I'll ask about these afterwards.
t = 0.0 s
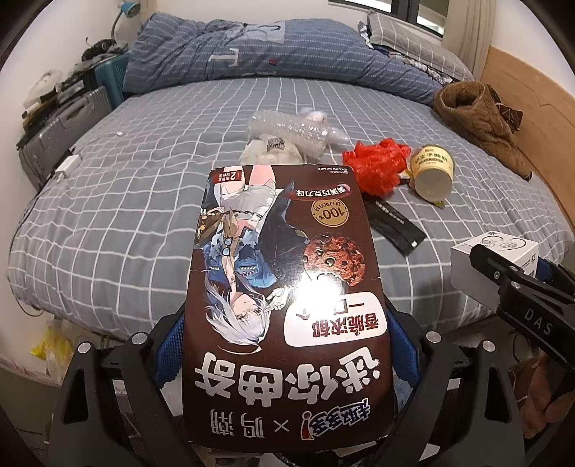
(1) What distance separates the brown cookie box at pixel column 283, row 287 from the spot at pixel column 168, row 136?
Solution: 45.8 cm.
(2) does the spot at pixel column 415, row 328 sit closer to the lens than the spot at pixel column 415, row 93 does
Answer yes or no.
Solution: Yes.
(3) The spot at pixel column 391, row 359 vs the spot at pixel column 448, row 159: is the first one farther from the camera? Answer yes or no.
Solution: No.
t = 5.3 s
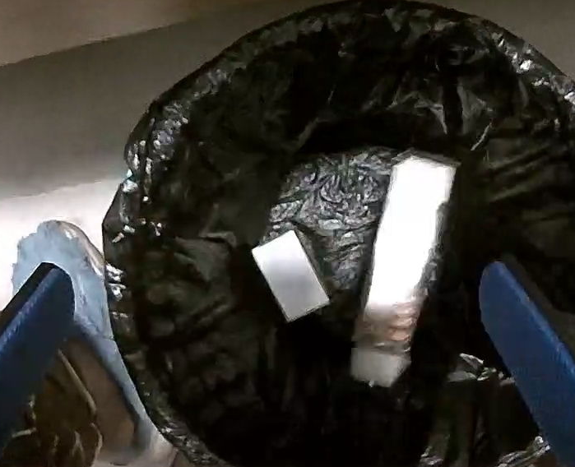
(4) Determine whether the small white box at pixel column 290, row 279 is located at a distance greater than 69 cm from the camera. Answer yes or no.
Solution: No.
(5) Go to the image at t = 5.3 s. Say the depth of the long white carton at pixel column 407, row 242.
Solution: 38.6 cm.
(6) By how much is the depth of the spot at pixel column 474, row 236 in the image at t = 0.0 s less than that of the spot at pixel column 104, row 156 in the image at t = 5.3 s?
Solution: 23.5 cm.
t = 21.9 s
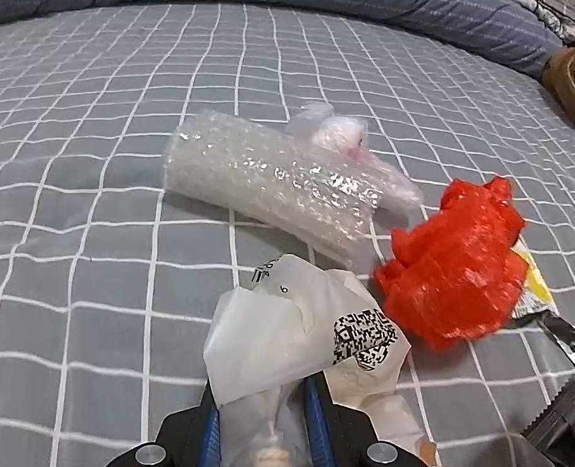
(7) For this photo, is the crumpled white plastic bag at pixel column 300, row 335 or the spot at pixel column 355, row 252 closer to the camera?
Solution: The crumpled white plastic bag at pixel column 300, row 335.
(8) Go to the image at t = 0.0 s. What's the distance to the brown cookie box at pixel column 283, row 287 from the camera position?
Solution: 9.0 cm.
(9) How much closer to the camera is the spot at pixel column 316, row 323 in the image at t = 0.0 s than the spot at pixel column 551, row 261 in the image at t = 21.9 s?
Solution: 20.6 cm.
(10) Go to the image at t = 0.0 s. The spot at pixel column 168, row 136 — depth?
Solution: 39.2 cm.
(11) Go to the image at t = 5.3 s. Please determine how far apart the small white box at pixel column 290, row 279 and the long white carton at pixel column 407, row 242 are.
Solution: 10.3 cm.
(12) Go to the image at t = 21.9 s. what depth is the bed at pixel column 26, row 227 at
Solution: 22.7 cm.
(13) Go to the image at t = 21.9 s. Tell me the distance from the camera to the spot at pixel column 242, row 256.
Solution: 23.5 cm.
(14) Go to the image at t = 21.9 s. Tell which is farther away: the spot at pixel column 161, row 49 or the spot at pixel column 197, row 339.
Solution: The spot at pixel column 161, row 49.
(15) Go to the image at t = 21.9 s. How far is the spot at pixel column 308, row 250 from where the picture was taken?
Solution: 24.7 cm.
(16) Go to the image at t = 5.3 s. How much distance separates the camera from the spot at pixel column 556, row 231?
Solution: 27.9 cm.
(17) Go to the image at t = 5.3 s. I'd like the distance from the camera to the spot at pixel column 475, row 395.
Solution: 29.3 cm.
